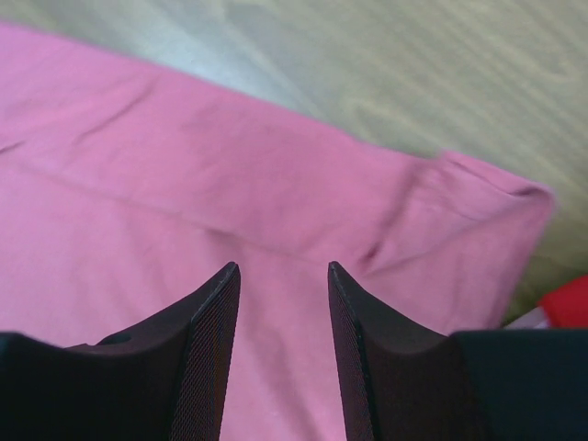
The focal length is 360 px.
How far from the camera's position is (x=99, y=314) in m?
0.254

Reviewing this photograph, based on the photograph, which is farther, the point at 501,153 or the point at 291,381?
the point at 291,381

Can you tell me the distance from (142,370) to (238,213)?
0.601ft

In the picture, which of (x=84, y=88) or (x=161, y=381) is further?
(x=84, y=88)

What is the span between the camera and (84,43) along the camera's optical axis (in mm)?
235

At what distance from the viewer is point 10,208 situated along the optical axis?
0.828 feet

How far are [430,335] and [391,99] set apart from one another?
0.186m

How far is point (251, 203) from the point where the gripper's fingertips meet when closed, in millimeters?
96

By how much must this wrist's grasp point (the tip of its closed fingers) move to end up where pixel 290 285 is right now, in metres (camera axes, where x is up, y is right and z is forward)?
(-0.022, 0.002, 0.091)

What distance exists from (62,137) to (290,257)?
17.6 centimetres

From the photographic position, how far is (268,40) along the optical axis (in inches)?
9.05

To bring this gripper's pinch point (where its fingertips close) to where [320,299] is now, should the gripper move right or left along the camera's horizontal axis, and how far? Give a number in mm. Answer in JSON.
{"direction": "right", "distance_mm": 22}

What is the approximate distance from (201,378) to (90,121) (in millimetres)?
216

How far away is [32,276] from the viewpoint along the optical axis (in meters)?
0.256

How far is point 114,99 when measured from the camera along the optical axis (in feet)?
0.768

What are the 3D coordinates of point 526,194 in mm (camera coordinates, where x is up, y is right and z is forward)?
(18, 145, 224)

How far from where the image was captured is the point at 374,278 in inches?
9.24

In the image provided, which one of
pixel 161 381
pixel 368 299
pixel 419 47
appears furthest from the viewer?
pixel 419 47

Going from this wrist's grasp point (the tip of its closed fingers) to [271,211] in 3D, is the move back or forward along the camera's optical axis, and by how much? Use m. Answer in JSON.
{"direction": "forward", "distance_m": 0.087}

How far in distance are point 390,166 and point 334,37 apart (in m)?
0.089

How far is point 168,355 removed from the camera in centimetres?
6.9

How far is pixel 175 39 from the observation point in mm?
235

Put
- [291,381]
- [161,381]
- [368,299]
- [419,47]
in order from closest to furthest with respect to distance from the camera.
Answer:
[161,381] < [368,299] < [419,47] < [291,381]

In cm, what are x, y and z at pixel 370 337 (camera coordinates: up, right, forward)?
(-2.4, 1.5, 7.4)

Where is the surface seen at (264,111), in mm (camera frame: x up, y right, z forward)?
(71, -21, 231)

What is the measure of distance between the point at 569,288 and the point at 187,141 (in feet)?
0.758
